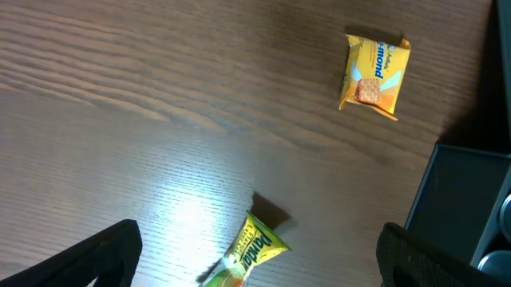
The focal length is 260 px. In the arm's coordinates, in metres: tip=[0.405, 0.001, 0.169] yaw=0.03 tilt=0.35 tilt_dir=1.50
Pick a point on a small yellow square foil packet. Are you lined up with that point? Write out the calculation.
Small yellow square foil packet: pixel (375, 73)
Where the gripper would land: (250, 158)
Offset right in the picture ≈ 0.114 m
Offset up in the picture ≈ 0.084 m
Picture right, in the arm's axes = (cos(yaw), sin(yaw)) = (cos(0.03), sin(0.03)) = (1.000, 0.030)
Picture up, in the arm's axes = (-sin(yaw), cos(yaw)) = (-0.030, 1.000)
Move = offset right × picture right + offset up × picture up = 0.114 × (1.000, 0.030) + 0.084 × (-0.030, 1.000) = (0.111, 0.087) m
Target = tip + move = (0.405, 0.001) + (0.111, 0.087) = (0.516, 0.088) m
Length of the move = √(0.111² + 0.087²) = 0.141 m
Lined up (within 0.02 m)? 0.141 ≥ 0.02, so no
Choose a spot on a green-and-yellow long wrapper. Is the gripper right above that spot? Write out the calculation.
Green-and-yellow long wrapper: pixel (251, 254)
Where the gripper would land: (250, 158)
Offset right in the picture ≈ 0.002 m
Offset up in the picture ≈ -0.089 m
Picture right, in the arm's axes = (cos(yaw), sin(yaw)) = (cos(0.03), sin(0.03)) = (1.000, 0.030)
Picture up, in the arm's axes = (-sin(yaw), cos(yaw)) = (-0.030, 1.000)
Move = offset right × picture right + offset up × picture up = 0.002 × (1.000, 0.030) + (-0.089) × (-0.030, 1.000) = (0.005, -0.089) m
Target = tip + move = (0.405, 0.001) + (0.005, -0.089) = (0.410, -0.088) m
Length of the move = √(0.005² + (-0.089)²) = 0.089 m
Lined up (within 0.02 m)? 0.089 ≥ 0.02, so no
